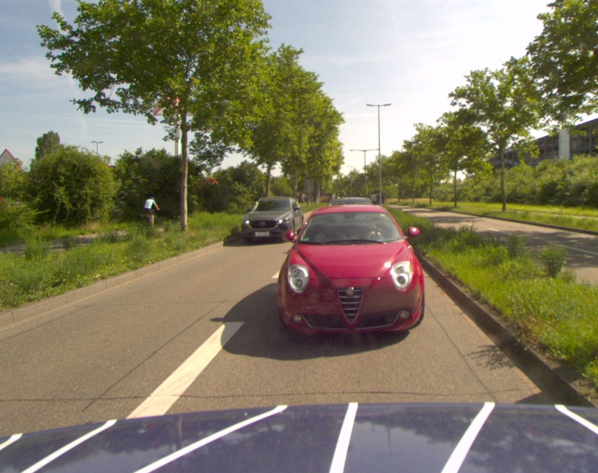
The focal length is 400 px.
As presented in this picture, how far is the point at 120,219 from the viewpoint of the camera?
26194 millimetres

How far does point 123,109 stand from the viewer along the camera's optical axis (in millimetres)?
16332

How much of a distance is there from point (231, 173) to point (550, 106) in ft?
137

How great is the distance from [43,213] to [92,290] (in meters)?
14.8

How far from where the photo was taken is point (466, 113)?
92.3ft

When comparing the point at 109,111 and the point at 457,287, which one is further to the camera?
the point at 109,111

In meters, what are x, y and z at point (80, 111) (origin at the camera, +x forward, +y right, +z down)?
(14.64, -7.29, -4.34)

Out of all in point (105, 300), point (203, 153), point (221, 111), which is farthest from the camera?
point (203, 153)

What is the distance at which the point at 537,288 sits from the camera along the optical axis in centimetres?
577

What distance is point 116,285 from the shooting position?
839cm

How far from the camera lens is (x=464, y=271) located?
7116 mm

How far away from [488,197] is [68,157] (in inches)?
2357

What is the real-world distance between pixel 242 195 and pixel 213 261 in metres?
40.4

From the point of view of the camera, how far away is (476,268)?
716cm

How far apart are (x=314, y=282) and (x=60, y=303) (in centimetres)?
472

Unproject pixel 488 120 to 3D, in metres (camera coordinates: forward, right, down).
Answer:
(29.47, 15.07, -9.13)

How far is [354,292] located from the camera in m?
4.19

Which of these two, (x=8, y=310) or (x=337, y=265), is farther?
(x=8, y=310)

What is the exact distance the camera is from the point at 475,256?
27.9ft

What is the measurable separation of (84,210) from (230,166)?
34696mm

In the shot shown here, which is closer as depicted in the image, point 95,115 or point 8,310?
point 8,310

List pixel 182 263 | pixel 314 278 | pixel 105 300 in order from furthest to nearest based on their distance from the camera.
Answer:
pixel 182 263 > pixel 105 300 > pixel 314 278

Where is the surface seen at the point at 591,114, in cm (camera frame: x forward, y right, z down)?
(1729, 1422, -585)
